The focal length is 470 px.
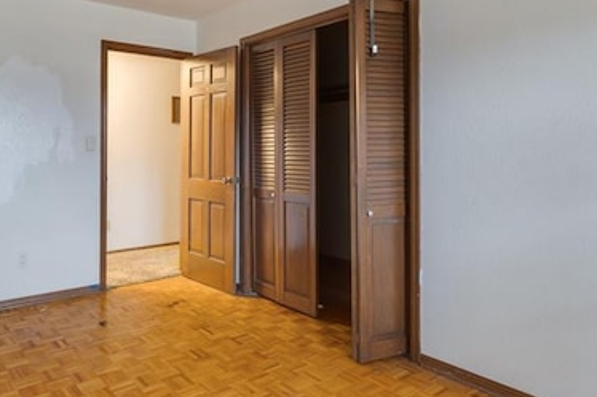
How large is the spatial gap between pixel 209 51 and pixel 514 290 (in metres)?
3.11

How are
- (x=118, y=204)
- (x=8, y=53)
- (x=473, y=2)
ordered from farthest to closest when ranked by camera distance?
1. (x=118, y=204)
2. (x=8, y=53)
3. (x=473, y=2)

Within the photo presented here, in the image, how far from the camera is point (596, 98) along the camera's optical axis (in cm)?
214

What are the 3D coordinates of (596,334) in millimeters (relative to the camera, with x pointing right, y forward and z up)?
(1247, 2250, -560)

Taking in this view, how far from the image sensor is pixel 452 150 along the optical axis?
2.65m

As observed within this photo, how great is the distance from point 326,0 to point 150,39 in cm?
180

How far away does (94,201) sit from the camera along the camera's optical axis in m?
3.92

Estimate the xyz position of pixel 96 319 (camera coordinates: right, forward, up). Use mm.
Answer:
(-1452, 3360, -861)

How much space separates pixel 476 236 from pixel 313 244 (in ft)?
4.12

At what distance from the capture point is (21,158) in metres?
3.46

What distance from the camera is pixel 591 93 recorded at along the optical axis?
2.15m

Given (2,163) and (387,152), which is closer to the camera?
(387,152)

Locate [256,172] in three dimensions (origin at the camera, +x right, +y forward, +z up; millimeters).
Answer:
(-367, 3966, 222)

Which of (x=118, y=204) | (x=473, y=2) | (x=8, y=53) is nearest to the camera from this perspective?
(x=473, y=2)

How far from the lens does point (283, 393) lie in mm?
2462

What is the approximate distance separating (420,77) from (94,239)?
9.59ft

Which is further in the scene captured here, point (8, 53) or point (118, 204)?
point (118, 204)

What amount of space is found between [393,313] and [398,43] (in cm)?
157

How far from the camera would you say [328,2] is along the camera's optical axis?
3209 millimetres

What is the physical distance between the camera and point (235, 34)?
3988 mm

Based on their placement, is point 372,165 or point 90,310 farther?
point 90,310

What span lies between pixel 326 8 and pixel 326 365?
2286mm

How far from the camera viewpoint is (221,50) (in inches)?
157
